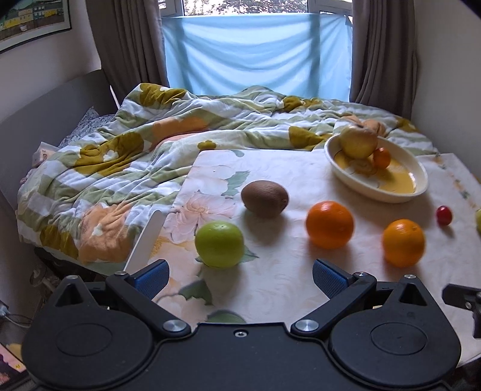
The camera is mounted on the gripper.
Of the blue sheet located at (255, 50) and the green apple located at (219, 244), nearest the camera position is the green apple.
Between the yellow apple located at (357, 141) and the rumpled floral quilt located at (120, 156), the one lying at greater depth is the rumpled floral quilt.
In this photo, of the table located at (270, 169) and the kiwi, the one closer to the camera is the kiwi.
The width across the kiwi works out to 0.055 m.
The distance between the lens and the cream bowl is 0.294 m.
The small orange fruit appears at a camera distance of 0.324 m.
